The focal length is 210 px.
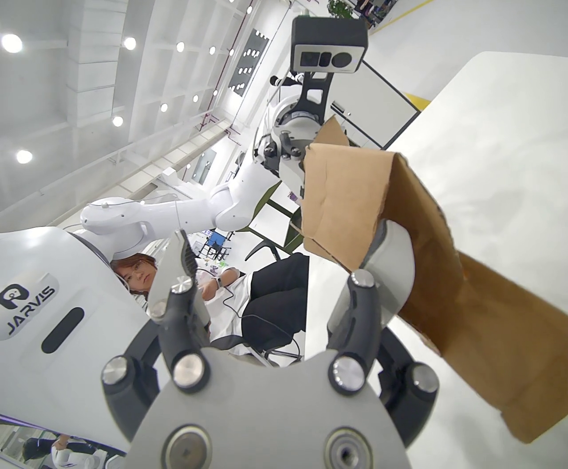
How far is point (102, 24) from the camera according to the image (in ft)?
9.92

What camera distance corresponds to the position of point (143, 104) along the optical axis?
4.55 metres

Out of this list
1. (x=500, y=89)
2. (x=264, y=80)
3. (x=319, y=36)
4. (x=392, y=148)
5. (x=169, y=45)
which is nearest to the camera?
(x=319, y=36)

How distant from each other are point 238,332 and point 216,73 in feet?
23.58

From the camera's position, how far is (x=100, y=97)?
376.7 centimetres

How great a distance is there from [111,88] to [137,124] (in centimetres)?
98.2

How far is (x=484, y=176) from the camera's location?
26.2 cm

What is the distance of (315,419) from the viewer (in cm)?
4.9

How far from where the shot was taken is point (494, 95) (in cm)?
29.3

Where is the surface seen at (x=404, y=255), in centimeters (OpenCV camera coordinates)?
(5.1, 1.3, 8.4)

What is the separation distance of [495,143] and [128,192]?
20.428 ft

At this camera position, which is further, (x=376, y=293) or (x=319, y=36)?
(x=319, y=36)

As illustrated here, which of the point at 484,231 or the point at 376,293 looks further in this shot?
the point at 484,231

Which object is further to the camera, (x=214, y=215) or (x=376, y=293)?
(x=214, y=215)

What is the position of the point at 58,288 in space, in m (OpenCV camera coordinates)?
(-0.324, 0.094, 0.283)

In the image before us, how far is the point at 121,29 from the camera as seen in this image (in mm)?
3319

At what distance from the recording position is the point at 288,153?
208mm

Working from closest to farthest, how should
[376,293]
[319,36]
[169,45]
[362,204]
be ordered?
[376,293] < [362,204] < [319,36] < [169,45]

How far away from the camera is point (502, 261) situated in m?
0.20

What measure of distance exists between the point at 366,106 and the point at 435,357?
4.816 feet

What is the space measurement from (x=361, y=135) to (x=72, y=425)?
1.67 meters

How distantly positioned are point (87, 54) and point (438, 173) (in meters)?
5.24

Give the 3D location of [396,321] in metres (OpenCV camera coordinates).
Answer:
(0.162, 0.136, 0.285)
